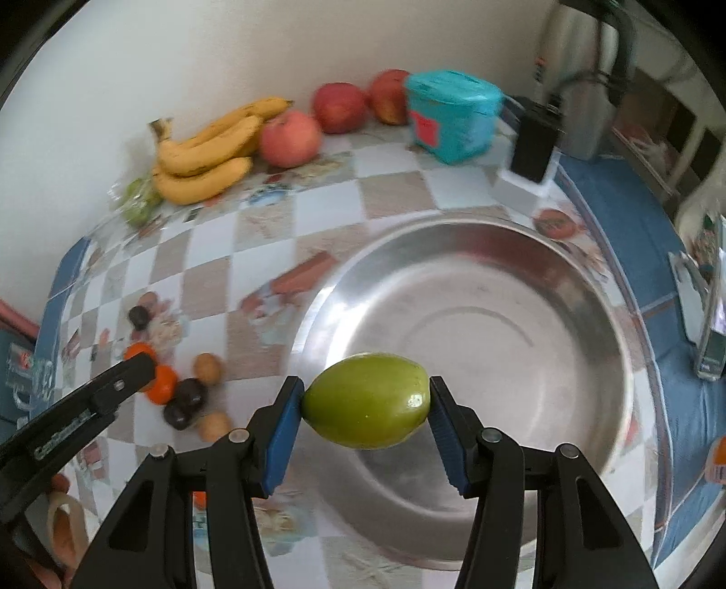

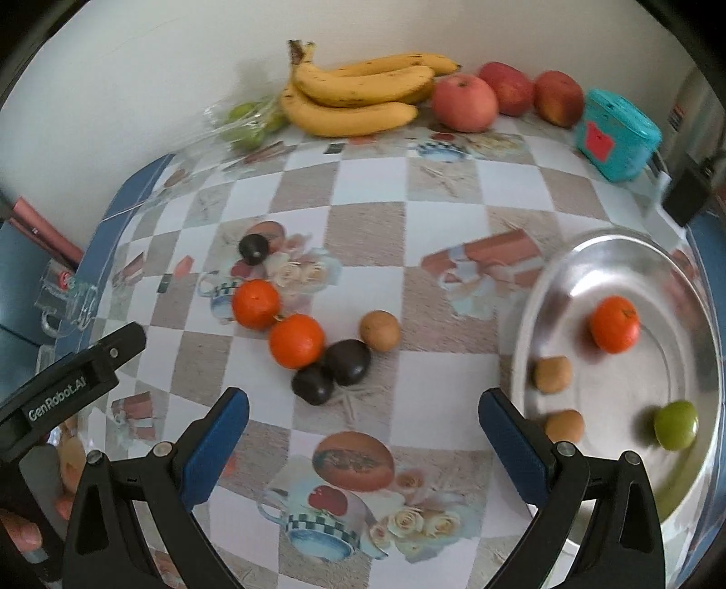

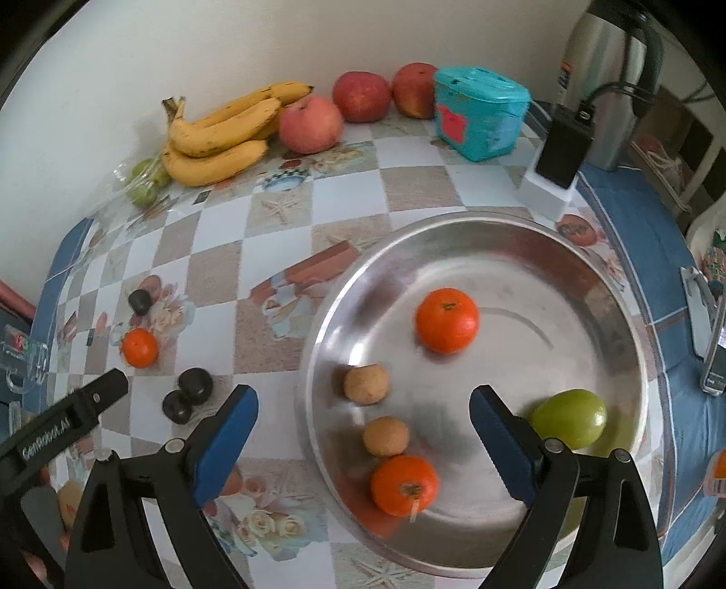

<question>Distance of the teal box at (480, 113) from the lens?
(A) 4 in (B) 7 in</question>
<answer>B</answer>
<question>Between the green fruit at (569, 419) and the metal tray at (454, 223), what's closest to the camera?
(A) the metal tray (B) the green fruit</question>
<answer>B</answer>
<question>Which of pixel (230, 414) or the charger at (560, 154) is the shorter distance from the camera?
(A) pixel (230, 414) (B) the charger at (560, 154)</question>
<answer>A</answer>
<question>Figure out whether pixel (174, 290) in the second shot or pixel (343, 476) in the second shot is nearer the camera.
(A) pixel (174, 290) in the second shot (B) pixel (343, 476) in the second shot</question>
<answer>B</answer>
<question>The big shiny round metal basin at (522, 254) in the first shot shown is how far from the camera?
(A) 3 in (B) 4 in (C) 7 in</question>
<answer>C</answer>
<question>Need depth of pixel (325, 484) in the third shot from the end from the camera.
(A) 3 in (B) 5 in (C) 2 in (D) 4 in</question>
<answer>B</answer>
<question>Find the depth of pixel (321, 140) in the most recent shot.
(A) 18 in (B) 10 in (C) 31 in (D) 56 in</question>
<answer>B</answer>
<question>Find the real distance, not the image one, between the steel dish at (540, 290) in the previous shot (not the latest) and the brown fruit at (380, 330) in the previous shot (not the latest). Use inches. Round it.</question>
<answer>4 in</answer>
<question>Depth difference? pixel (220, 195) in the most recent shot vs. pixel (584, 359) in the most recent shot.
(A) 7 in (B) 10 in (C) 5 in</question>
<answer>C</answer>
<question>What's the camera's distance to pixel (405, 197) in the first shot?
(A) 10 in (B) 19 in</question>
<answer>A</answer>
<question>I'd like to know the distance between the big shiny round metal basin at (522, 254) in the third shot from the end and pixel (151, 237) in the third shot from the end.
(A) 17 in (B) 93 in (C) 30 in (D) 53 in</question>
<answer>A</answer>
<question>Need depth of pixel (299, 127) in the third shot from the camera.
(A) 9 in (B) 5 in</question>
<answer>A</answer>
